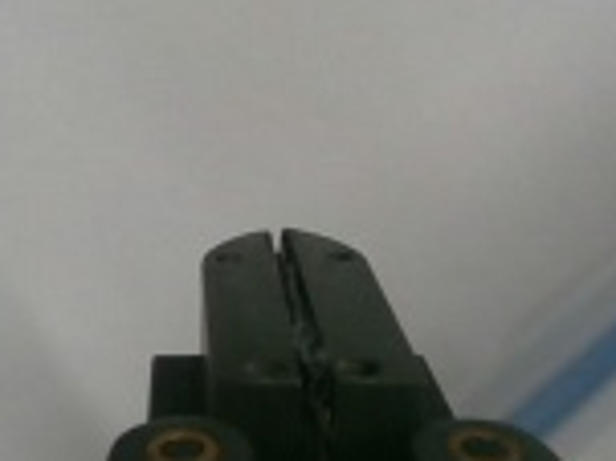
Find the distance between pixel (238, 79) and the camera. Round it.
20 cm.
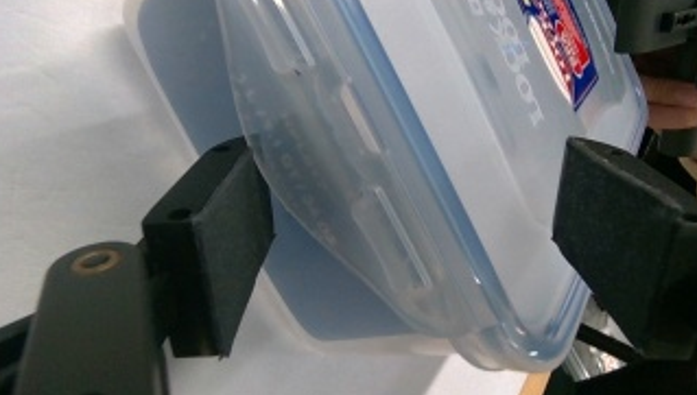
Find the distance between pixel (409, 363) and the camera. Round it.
16 cm.
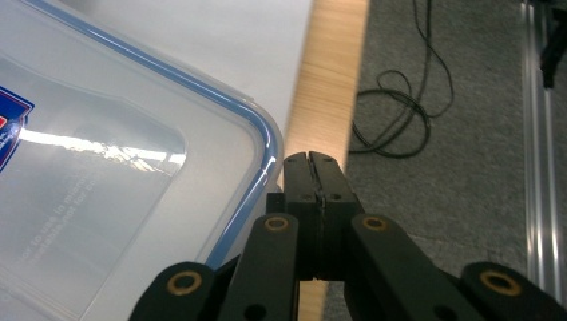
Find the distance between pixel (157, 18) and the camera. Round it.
19 cm.
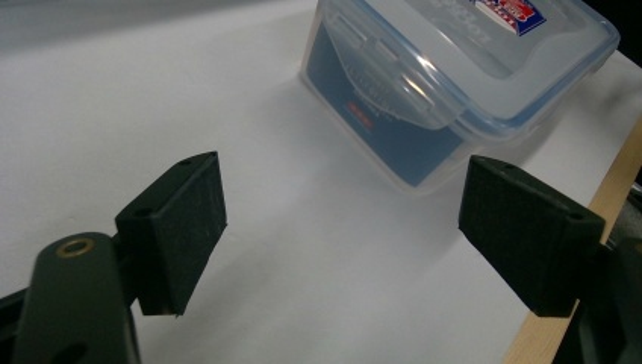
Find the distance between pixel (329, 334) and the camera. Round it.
14 cm.
